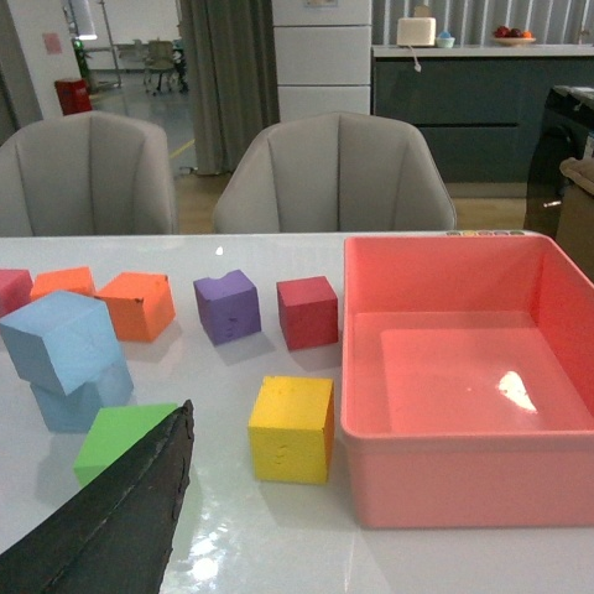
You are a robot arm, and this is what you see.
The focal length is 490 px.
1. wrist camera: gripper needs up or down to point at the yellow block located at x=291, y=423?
Shift down.
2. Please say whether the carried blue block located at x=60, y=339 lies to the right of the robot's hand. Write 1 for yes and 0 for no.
0
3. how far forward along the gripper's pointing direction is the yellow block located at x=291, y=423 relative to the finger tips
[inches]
8.0 inches.
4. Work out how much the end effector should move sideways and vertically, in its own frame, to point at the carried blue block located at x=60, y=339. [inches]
Go 9.1 inches left and 6.0 inches down.
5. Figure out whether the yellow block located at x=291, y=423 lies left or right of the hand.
Should be left.
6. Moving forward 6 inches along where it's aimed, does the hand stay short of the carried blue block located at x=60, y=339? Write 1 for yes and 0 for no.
1
